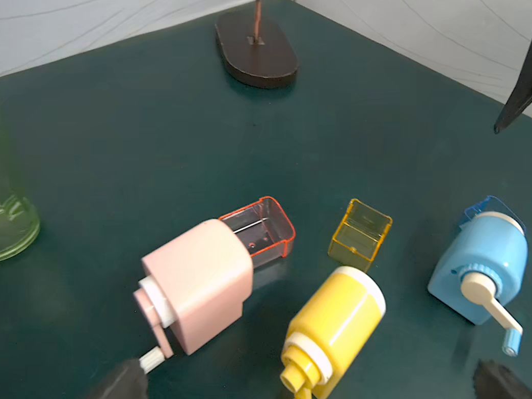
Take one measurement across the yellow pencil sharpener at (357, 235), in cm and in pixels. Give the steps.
Actual size ≈ 4.8 cm
Opposite edges: (339, 226), (379, 247)
Size in the image = √((379 − 339)² + (247 − 226)²) = 45 px
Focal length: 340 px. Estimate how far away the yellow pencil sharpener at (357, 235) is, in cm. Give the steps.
Depth = focal length × actual size ÷ size in the image = 340 × 4.8 ÷ 45 = 36.3 cm
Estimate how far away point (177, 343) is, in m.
0.271
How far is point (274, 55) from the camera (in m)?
0.560
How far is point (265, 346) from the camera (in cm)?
28.2
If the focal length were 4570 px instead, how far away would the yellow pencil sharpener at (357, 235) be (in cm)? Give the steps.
Depth = focal length × actual size ÷ size in the image = 4570 × 4.8 ÷ 45 = 487.5 cm
